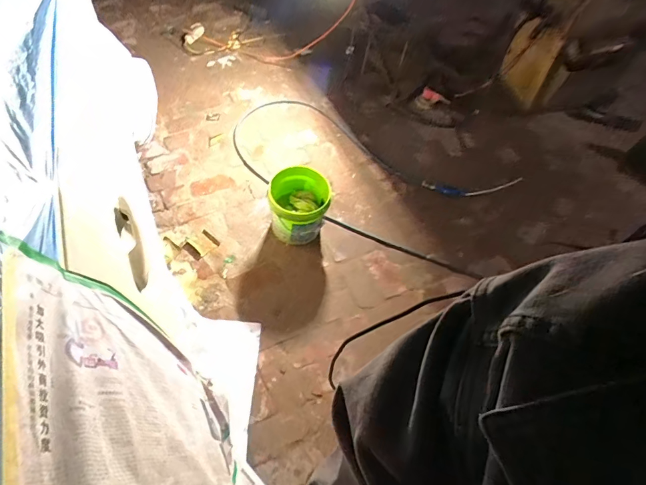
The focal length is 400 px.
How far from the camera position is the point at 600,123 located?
2.012 m

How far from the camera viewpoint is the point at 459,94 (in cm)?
243.3

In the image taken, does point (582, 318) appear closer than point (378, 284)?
Yes

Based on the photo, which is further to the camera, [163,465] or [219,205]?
[219,205]

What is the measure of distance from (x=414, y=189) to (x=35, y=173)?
1.745 metres

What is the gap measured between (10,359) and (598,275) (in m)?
0.437

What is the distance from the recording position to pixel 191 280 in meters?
1.550

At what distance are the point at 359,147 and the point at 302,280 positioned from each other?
73.7cm

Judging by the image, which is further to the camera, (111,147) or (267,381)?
(111,147)

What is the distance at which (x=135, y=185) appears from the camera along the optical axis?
5.242ft

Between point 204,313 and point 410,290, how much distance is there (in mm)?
843

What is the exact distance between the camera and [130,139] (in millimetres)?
1641

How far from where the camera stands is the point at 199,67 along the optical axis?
1.998 meters

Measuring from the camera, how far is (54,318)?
1.287 ft

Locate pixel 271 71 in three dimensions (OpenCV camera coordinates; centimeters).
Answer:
(-27.3, -89.7, 205.6)

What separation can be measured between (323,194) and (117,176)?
34.14 inches

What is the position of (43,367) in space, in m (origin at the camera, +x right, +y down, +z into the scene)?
(-0.269, 0.120, 0.355)

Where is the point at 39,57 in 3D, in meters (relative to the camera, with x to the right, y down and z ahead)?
(-0.428, -0.278, 0.554)

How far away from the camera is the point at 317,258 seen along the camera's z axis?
167.3cm

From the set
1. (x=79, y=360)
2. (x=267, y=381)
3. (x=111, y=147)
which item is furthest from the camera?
(x=111, y=147)

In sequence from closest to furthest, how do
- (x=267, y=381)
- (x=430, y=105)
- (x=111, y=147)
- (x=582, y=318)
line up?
1. (x=582, y=318)
2. (x=267, y=381)
3. (x=111, y=147)
4. (x=430, y=105)

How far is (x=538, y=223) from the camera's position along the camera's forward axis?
7.108 feet

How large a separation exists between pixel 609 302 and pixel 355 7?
5.363ft
